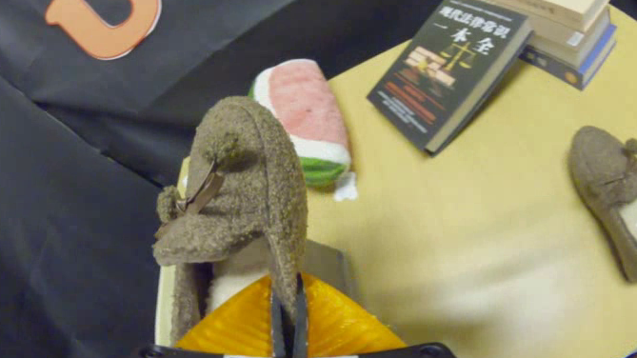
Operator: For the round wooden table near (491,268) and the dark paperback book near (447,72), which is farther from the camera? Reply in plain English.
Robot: Of the round wooden table near (491,268) and the dark paperback book near (447,72), the more distant from the viewpoint is the dark paperback book.
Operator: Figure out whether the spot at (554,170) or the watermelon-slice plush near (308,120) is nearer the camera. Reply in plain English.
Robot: The nearer to the camera, of the watermelon-slice plush near (308,120) and the spot at (554,170), is the spot at (554,170).
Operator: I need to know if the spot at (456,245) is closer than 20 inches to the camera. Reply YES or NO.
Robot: YES
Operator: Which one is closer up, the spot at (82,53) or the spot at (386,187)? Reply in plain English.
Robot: Checking the spot at (82,53) against the spot at (386,187), the one with less depth is the spot at (386,187).
